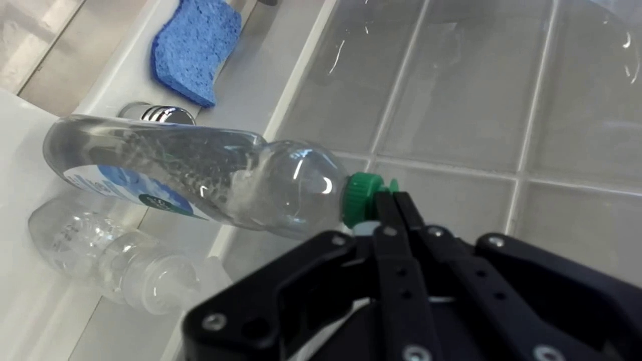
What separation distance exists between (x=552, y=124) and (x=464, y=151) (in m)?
0.055

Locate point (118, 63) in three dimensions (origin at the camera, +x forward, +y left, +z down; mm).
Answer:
(313, 174, -100)

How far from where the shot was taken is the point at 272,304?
0.302 ft

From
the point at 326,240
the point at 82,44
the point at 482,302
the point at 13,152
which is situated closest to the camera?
the point at 482,302

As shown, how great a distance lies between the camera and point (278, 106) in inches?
13.34

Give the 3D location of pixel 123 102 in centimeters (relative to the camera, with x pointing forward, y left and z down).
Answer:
(31.9, 17.3, -6.9)

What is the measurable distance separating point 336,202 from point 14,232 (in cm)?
24.8

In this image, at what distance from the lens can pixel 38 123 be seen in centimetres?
27.1

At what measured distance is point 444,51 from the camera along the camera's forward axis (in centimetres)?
29.7

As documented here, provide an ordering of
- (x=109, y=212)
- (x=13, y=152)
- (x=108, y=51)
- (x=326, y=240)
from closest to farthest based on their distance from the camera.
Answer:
(x=326, y=240), (x=13, y=152), (x=109, y=212), (x=108, y=51)

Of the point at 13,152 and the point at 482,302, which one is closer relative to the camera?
the point at 482,302

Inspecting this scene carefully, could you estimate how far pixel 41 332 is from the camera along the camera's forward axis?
29.3cm

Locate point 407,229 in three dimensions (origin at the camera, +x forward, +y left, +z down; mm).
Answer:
(137, -31, 18)

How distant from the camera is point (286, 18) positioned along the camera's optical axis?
1.281ft

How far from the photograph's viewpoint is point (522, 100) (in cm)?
25.2

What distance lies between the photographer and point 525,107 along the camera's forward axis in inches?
9.78

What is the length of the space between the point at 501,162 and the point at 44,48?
47.4cm

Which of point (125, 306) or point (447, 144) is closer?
point (447, 144)

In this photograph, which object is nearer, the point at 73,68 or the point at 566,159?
the point at 566,159

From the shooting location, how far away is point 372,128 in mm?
295

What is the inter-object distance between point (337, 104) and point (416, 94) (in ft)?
0.223

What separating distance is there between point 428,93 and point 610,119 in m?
0.117
